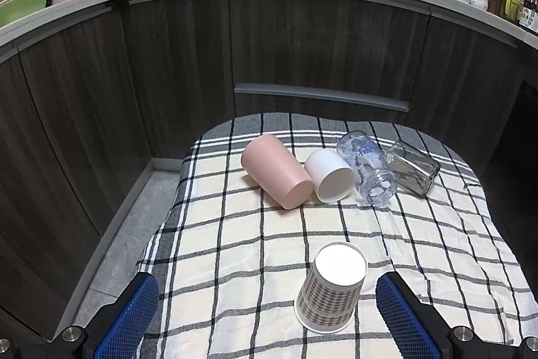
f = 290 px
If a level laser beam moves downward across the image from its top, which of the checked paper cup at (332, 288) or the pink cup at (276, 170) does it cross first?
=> the pink cup
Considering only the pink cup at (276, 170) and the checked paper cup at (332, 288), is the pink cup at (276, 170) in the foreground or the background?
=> the background
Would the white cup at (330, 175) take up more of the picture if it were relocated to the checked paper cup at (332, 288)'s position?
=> yes
